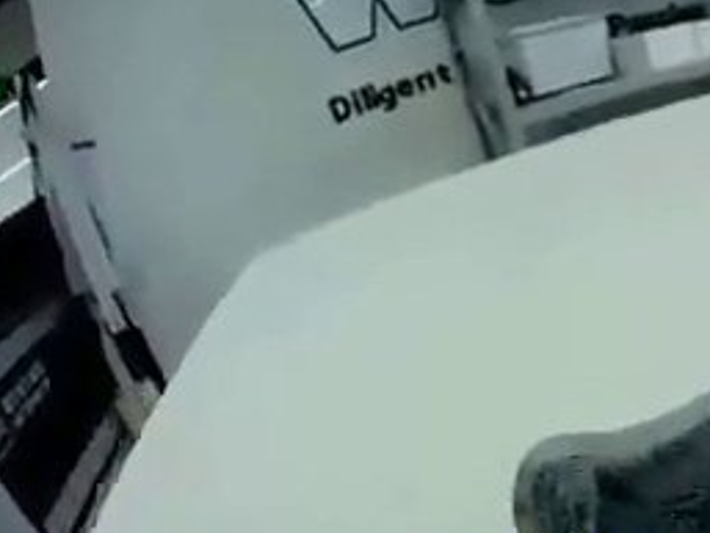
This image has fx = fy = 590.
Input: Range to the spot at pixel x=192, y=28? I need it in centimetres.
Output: Roughly 231.4 cm
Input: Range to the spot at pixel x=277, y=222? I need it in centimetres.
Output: Roughly 250.7 cm
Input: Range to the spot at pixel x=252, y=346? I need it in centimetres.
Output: Roughly 47.2 cm
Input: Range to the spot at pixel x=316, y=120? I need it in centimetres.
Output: Roughly 245.0 cm
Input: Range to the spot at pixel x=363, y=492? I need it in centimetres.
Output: Roughly 22.9 cm
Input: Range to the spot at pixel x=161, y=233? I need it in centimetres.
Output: Roughly 243.1 cm
